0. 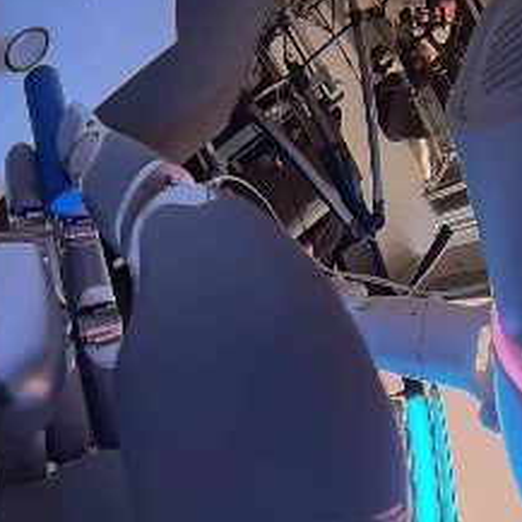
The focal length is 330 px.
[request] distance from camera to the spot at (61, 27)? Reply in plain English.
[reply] Around 11.3 cm.
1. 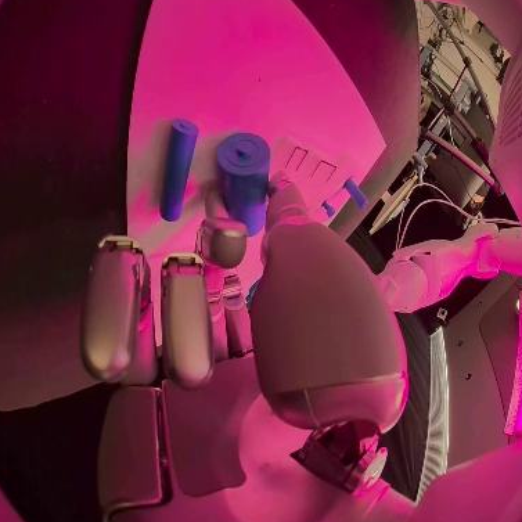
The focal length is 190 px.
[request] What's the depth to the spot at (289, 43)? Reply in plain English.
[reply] Maybe 7.9 cm.
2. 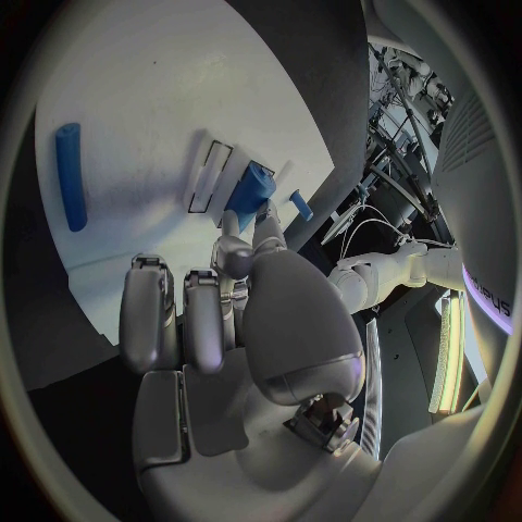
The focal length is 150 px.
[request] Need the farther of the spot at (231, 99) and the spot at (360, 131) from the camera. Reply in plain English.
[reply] The spot at (360, 131).
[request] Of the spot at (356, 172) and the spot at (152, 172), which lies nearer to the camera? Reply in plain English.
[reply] The spot at (152, 172), it seems.
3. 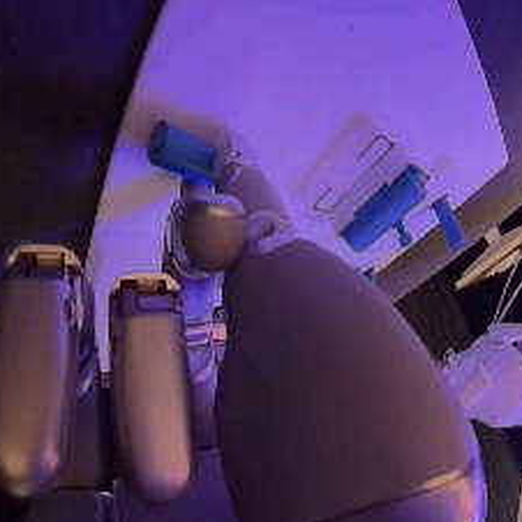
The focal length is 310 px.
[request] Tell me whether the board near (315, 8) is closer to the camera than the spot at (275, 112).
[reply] Yes.
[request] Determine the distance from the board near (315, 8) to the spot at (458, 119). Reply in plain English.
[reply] Close to 15.0 cm.
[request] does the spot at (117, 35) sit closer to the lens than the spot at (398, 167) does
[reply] Yes.
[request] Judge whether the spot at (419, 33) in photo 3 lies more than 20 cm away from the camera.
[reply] No.
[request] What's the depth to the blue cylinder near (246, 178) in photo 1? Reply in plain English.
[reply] Close to 10.8 cm.
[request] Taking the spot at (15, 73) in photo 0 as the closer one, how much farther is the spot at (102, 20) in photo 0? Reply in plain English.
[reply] Approximately 2.8 cm.
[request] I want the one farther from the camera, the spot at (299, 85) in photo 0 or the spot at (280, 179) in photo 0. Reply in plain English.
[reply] That's the spot at (280, 179) in photo 0.
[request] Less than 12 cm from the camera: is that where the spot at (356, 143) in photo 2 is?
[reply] No.
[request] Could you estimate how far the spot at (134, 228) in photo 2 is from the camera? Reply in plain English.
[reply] Approximately 9.7 cm.
